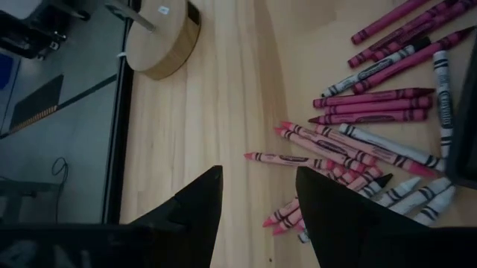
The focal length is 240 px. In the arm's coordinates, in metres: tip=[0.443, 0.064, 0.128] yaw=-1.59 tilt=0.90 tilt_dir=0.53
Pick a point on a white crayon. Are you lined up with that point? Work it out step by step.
White crayon: at (433, 162)
Spot straight below the gripper: (332, 202)
Error right in the image ≈ 0.075 m
Error up in the image ≈ 0.022 m
Image right, in the arm's axes = (cos(yaw), sin(yaw)) = (cos(-1.59), sin(-1.59)) = (-0.019, -1.000)
Image up, in the arm's axes = (-sin(yaw), cos(yaw)) = (1.000, -0.019)
Move = error right × image right + error up × image up = 0.075 × (-0.019, -1.000) + 0.022 × (1.000, -0.019) = (0.021, -0.075) m
Goal = tip + move = (0.443, 0.064) + (0.021, -0.075) = (0.464, -0.011) m
Length of the move = √(0.021² + (-0.075)²) = 0.078 m
Lined up (within 0.02 m)? 0.078 ≥ 0.02, so no
